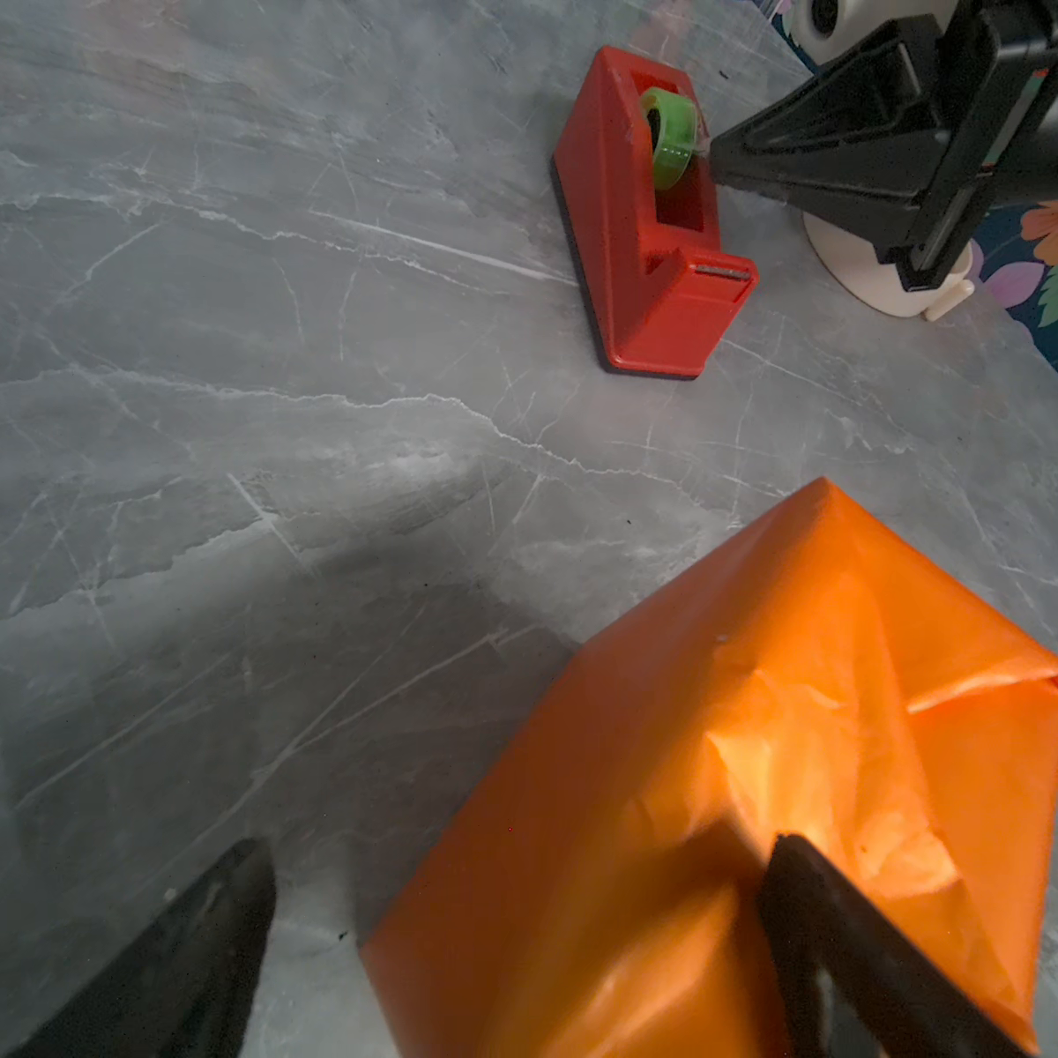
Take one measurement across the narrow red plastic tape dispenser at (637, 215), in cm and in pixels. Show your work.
Real size ≈ 7.9 cm
Edge pixels: (570, 233), (717, 194)
Apparent size = √((717 − 570)² + (233 − 194)²) = 152 px
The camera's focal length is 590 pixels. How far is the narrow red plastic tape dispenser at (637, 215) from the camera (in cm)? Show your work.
Distance = focal length × real size ÷ apparent size = 590 × 7.9 ÷ 152 = 30.7 cm
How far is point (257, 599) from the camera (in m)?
0.21
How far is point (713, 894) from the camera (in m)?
0.09
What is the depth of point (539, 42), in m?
0.42
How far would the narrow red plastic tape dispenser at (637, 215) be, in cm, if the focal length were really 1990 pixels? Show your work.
Distance = focal length × real size ÷ apparent size = 1990 × 7.9 ÷ 152 = 103.4 cm
